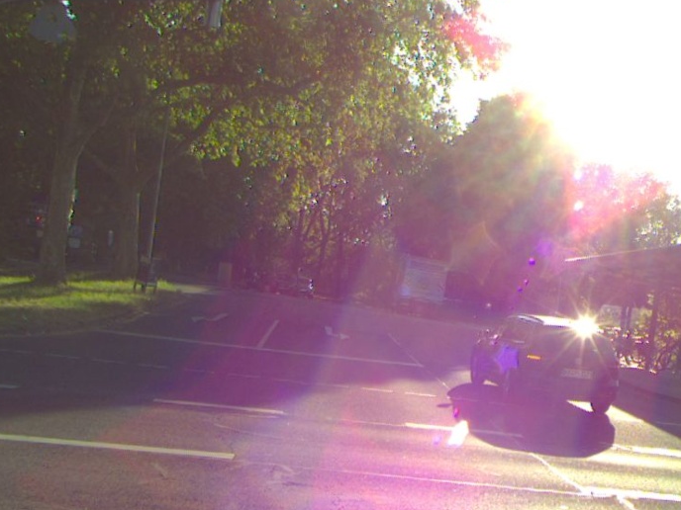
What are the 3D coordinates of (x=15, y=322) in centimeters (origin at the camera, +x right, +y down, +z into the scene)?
(-597, 126, 1949)

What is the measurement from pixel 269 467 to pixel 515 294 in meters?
50.6

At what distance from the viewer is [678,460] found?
455 inches

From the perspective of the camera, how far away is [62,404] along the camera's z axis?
430 inches

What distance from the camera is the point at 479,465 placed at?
936cm

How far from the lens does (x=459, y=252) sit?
6312 centimetres

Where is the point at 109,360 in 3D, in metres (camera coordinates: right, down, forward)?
(-3.63, 1.65, 16.45)

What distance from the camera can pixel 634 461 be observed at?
10.9 meters

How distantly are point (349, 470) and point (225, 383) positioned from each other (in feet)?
21.1

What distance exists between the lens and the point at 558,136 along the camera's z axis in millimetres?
59183

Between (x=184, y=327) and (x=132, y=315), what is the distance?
1807 millimetres

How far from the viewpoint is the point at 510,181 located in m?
55.6

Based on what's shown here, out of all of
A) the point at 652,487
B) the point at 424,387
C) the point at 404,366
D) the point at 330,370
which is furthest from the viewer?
the point at 404,366

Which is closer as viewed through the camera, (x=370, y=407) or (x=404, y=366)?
(x=370, y=407)

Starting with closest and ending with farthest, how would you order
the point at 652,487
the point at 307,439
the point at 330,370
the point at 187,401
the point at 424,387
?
the point at 652,487, the point at 307,439, the point at 187,401, the point at 424,387, the point at 330,370

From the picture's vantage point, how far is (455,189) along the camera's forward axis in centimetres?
5756

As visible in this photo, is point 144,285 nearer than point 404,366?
No

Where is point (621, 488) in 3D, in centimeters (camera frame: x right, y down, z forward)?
(265, 213, 885)

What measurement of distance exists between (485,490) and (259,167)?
45624 millimetres

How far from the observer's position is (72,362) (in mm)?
15622

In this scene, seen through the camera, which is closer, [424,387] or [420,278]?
[424,387]

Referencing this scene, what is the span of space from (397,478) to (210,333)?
646 inches

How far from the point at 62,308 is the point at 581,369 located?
1269 centimetres
